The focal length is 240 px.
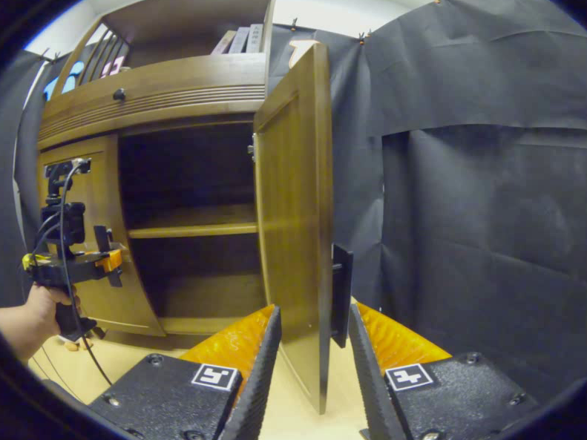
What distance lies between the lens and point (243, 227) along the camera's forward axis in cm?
44.0

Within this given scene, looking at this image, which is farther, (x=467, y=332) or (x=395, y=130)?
(x=395, y=130)

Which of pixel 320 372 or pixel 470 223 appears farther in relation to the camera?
pixel 470 223

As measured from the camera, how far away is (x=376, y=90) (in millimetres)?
922

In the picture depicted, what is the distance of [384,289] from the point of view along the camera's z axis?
1.124 metres

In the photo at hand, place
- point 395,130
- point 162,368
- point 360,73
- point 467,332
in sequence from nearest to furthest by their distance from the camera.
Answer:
point 162,368
point 467,332
point 395,130
point 360,73

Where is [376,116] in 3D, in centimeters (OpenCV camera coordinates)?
(37.1, -53.9, 94.3)

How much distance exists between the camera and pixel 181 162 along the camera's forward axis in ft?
2.205

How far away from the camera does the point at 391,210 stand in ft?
3.307

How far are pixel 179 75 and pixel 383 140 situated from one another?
3.037ft

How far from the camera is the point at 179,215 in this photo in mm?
549

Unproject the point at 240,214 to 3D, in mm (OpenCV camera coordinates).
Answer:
(-126, -15, 549)

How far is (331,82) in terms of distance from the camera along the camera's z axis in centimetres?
98.5

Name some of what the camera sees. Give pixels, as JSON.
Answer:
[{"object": "pale wood floor", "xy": [283, 418]}]

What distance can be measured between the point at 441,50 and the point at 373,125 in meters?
0.531

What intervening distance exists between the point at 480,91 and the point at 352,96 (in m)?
0.706

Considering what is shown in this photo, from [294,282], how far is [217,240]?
632 millimetres

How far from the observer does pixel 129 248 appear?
0.389 metres
